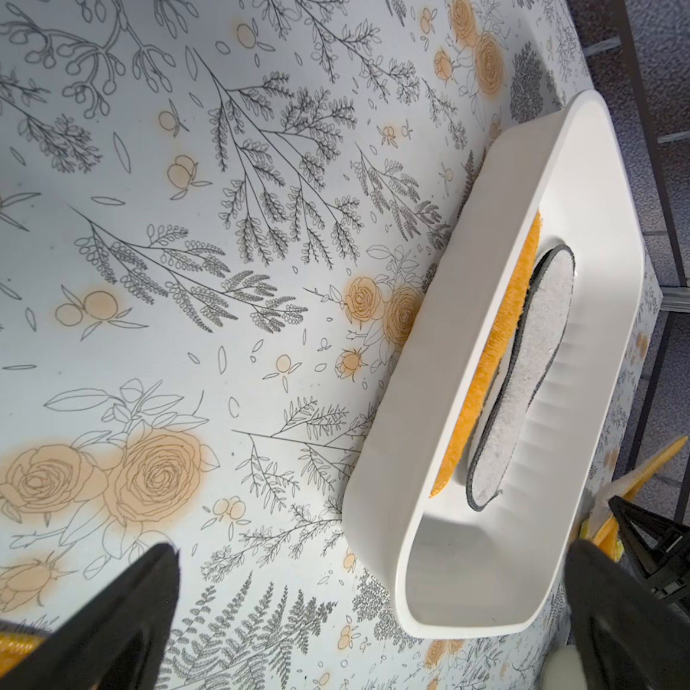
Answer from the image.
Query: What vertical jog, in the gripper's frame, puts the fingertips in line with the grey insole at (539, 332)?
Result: You'd move 8.2 centimeters down.
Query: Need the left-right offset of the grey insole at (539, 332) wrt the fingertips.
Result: Maybe 16.6 centimeters to the right.
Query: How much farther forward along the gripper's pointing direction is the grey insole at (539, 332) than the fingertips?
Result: Close to 27.7 centimeters.
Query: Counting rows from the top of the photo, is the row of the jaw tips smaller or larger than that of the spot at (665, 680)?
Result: The row number is smaller for the jaw tips.
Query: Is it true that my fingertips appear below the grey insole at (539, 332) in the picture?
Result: Yes.
